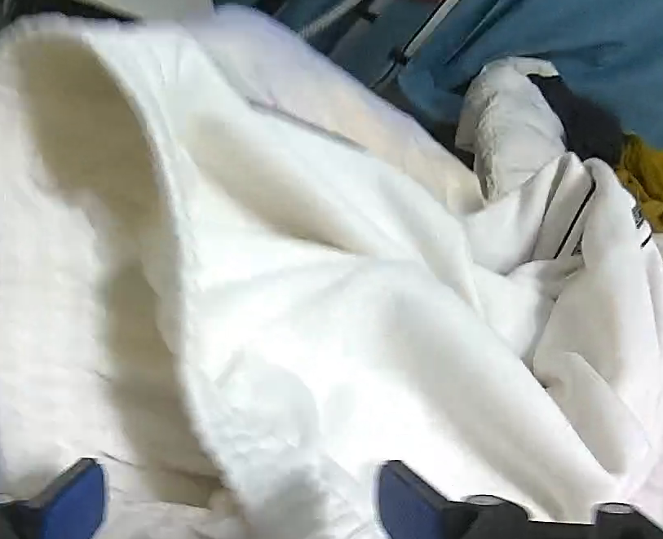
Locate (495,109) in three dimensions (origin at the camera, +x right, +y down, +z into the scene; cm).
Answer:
(36.2, -34.9, 127.0)

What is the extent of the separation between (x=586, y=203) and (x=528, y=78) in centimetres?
102.8

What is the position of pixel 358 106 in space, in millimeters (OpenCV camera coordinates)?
(29, -162, 596)

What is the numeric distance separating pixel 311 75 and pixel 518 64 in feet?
3.577

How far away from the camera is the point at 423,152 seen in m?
0.633

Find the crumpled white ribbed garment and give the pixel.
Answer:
[278,280]

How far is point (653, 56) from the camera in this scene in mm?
1454

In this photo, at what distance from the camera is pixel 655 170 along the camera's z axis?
133.4 cm

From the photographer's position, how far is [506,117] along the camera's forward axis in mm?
1262

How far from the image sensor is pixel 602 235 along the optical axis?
18.99 inches

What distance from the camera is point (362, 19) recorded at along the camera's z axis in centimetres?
146.7

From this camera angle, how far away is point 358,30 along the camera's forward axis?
1.483m

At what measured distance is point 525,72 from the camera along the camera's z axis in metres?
1.474
